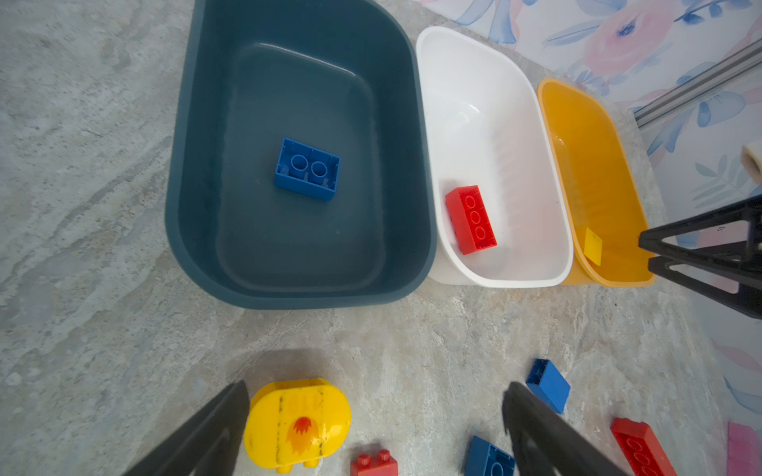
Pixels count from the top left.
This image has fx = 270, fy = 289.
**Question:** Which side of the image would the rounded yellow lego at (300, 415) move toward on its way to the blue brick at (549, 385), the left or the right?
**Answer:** right

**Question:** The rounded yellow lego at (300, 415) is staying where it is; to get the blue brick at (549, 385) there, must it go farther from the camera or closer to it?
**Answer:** closer

